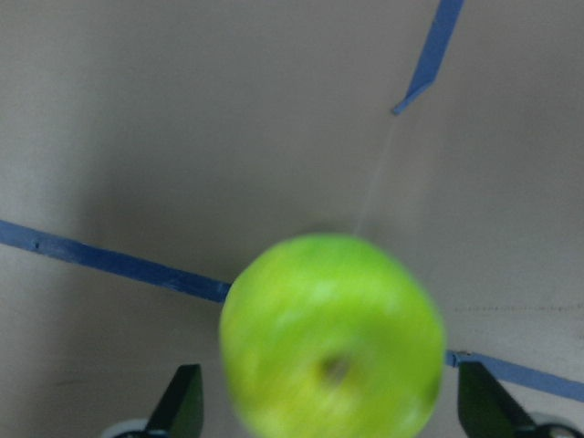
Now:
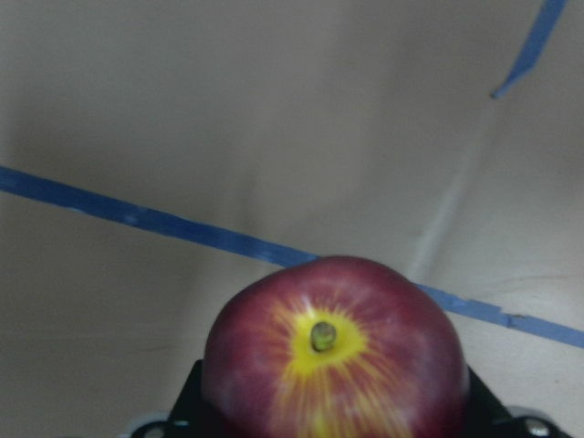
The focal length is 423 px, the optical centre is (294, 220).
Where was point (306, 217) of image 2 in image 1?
[236, 254]
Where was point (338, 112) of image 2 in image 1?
[259, 159]
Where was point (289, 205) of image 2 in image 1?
[220, 243]
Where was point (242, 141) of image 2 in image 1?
[174, 186]
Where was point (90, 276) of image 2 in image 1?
[43, 309]
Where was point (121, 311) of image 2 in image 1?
[70, 343]
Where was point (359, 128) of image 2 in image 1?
[279, 172]
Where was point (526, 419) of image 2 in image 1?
on the gripper
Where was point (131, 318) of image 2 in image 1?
[79, 349]
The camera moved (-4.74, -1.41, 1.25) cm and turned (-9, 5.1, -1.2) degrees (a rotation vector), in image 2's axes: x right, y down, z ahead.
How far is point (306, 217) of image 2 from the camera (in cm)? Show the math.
Same point in image 1: (236, 254)
Lens distortion: small
Corrected for the turn = (236, 254) rotated by (9, -5.1, 1.2) degrees = (197, 186)
Parallax in x = 197 - 306 = -109 px
Pixels from centre = 197 - 294 = -97 px
Depth = (focal length * move right - pixels from centre * move ahead) / parallax = (423 * (-4.74) - (-97) * 1.25) / (-109) = (-2005.02 - (-121.25)) / (-109) = -1883.77 / (-109) = 17.3 cm
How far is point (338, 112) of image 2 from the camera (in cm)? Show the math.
Same point in image 1: (259, 159)
Lens distortion: small
Corrected for the turn = (259, 159) rotated by (9, -5.1, 1.2) degrees = (221, 87)
Parallax in x = 221 - 338 = -117 px
Pixels from centre = 221 - 294 = -73 px
Depth = (focal length * move right - pixels from centre * move ahead) / parallax = (423 * (-4.74) - (-73) * 1.25) / (-117) = (-2005.02 - (-91.25)) / (-117) = -1913.77 / (-117) = 16.4 cm
